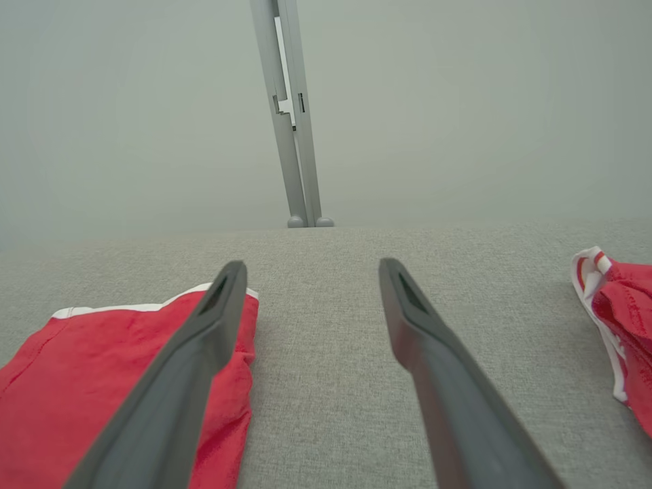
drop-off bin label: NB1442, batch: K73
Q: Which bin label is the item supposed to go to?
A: It should go to the bin labelled NB1442.
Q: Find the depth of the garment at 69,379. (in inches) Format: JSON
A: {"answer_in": 8.0}
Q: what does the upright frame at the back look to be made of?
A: Metal, probably aluminium
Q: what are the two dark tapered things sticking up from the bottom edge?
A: The gripper's fingers
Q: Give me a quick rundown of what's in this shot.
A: Two gripper fingers reach over a grey textured surface with a red, white-edged cloth item on each side, and a metal frame stands at the back against a pale backdrop.
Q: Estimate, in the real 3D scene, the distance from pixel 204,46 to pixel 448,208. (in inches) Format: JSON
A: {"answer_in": 23.1}
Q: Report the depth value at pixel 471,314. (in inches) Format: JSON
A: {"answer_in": 10.7}
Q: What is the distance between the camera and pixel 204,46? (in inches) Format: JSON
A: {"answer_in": 24.7}
